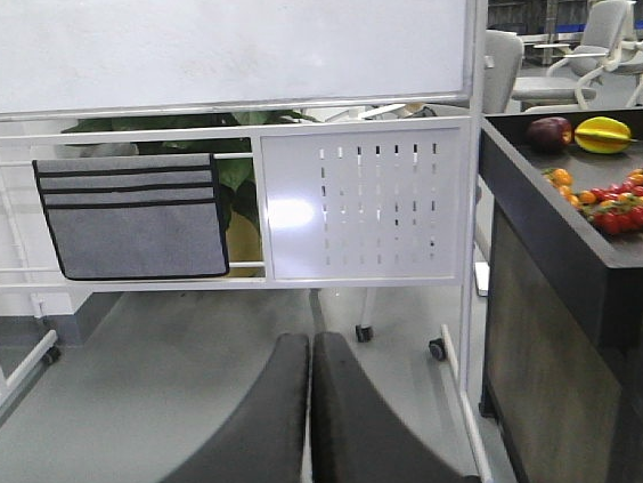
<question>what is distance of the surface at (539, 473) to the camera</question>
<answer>About 101.6 centimetres</answer>
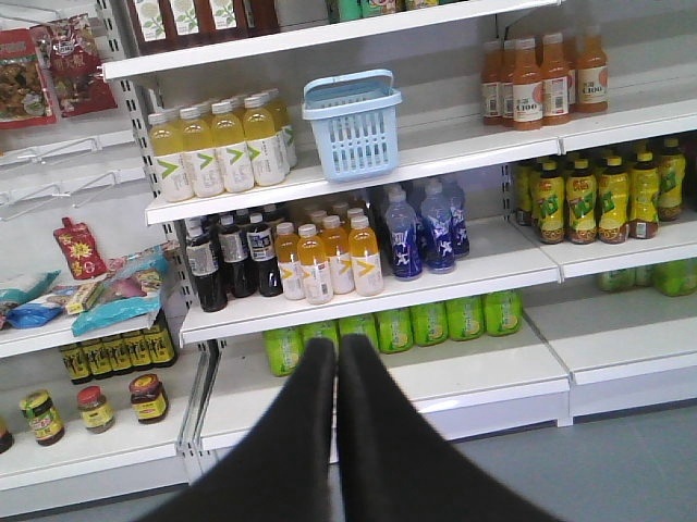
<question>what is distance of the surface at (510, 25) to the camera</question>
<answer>About 138.5 centimetres</answer>
